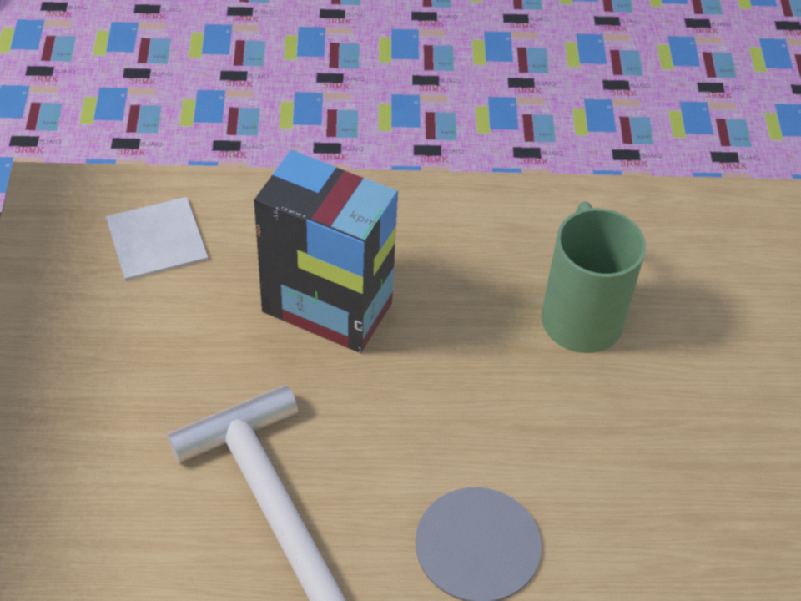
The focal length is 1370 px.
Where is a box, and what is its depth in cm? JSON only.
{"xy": [325, 249], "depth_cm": 113.7}
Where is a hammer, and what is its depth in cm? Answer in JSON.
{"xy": [262, 478], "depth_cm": 112.2}
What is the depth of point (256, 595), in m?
1.087
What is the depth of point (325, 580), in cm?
106.9
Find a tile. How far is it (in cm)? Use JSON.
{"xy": [156, 239], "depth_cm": 129.6}
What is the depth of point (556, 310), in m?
1.217
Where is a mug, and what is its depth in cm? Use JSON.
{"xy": [588, 296], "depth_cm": 117.6}
